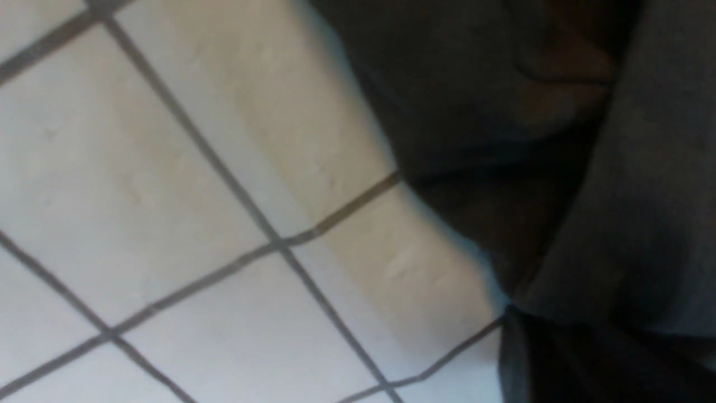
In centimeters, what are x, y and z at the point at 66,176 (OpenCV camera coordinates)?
(-5.2, -0.6, 8.8)

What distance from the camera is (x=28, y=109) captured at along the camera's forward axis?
0.270 feet

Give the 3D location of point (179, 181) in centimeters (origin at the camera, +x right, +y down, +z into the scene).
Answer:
(-3.4, -0.5, 9.2)

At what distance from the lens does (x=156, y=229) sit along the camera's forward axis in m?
0.095

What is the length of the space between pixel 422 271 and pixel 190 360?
0.178 feet

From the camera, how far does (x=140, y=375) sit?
4.36 inches

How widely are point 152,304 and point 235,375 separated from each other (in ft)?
0.085

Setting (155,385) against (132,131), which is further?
(155,385)

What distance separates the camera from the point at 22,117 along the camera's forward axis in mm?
83

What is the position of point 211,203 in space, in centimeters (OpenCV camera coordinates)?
(-2.9, -0.1, 9.5)

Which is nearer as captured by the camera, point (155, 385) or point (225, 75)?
point (225, 75)

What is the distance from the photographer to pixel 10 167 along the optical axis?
0.282 ft

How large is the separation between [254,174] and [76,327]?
49mm

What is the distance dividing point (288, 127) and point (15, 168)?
0.152 feet

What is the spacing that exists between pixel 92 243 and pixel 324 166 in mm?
45

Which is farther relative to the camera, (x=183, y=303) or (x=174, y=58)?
(x=183, y=303)

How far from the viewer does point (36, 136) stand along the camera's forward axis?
84 millimetres

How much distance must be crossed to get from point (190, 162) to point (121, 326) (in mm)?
40

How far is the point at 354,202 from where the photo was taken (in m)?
0.100

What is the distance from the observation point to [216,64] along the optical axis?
0.275 feet

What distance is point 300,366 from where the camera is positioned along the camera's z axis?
0.118 m
